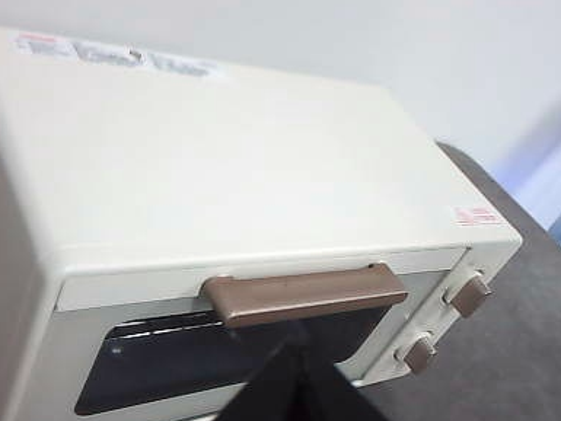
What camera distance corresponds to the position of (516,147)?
50.64 inches

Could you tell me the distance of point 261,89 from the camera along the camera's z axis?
1.653 ft

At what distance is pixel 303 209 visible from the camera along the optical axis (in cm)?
40.4

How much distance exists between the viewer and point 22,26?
61.2 cm

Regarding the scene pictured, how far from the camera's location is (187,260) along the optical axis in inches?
12.88

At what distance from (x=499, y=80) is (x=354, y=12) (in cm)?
39.1

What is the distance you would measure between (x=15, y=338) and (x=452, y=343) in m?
0.502

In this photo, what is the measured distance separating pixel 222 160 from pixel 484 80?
30.31 inches

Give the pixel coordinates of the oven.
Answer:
[187, 201]

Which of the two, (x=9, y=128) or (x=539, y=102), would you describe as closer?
(x=9, y=128)

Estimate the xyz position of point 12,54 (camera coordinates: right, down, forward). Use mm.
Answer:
(-158, -92, 400)

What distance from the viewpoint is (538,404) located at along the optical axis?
2.257 feet

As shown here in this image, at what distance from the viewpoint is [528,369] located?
726mm

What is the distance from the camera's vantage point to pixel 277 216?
15.20 inches

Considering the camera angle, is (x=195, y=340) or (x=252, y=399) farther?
(x=195, y=340)

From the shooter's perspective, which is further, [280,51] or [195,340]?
[280,51]

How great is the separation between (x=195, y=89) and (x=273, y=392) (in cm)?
37.8

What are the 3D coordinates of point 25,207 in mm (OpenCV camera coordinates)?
(-119, -1, 312)
